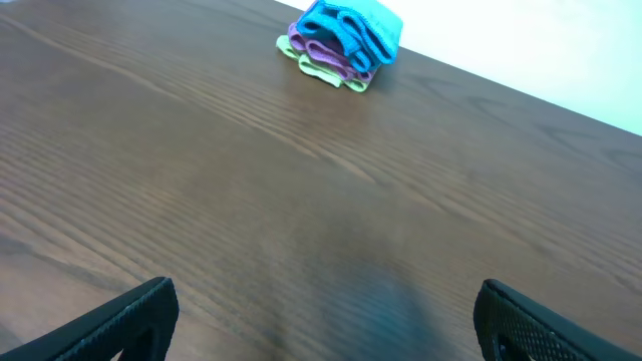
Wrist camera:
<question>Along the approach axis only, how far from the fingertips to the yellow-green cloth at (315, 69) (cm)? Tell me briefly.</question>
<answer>It's 37.4 centimeters.</answer>
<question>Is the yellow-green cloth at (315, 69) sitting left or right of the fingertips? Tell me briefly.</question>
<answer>Left for the yellow-green cloth at (315, 69).</answer>
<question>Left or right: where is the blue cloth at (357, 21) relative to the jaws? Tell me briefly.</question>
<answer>Right, as far as I can tell.</answer>
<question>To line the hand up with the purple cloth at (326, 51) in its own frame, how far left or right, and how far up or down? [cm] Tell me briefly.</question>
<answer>The gripper should go 0.4 centimeters right and 3.9 centimeters up.</answer>
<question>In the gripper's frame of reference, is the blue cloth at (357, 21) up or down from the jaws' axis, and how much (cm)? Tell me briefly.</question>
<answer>You'd move 7.2 centimeters up.</answer>
